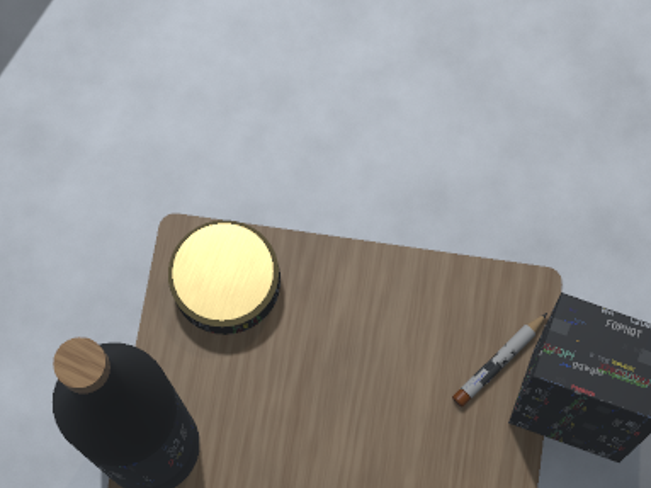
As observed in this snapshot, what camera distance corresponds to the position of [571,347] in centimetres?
101.2

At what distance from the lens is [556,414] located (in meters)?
1.085

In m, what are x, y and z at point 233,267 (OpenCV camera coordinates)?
(-0.070, 0.018, 1.183)

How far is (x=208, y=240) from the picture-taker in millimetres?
1190

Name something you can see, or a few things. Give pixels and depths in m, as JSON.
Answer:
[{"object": "box", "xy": [599, 380], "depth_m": 1.005}, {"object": "can", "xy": [225, 278], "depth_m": 1.181}]

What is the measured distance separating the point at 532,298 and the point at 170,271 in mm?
284

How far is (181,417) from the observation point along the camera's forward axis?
1060 millimetres

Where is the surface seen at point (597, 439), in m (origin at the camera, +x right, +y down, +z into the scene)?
(0.199, 0.143, 1.115)

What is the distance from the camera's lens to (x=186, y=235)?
1195mm

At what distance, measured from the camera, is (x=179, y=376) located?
119.6cm

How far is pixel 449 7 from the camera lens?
1281 millimetres

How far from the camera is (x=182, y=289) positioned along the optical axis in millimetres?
1179
